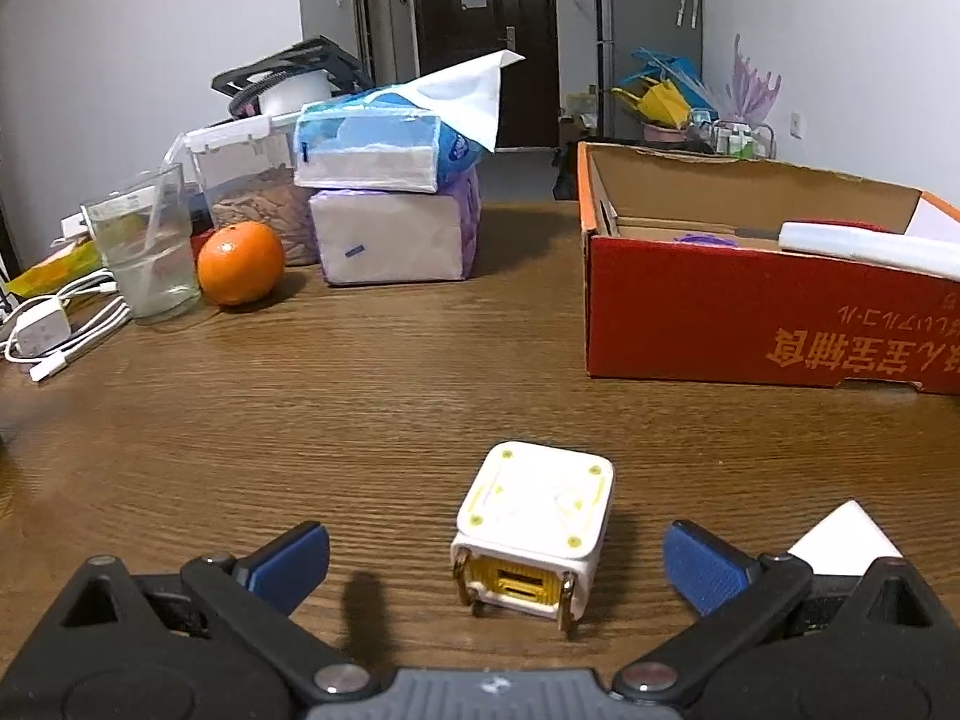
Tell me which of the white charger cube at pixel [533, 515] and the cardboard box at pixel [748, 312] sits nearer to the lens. white charger cube
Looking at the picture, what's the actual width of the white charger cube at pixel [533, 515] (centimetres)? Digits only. 4.0
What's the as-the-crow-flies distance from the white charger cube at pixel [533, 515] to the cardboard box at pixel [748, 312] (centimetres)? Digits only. 13.9
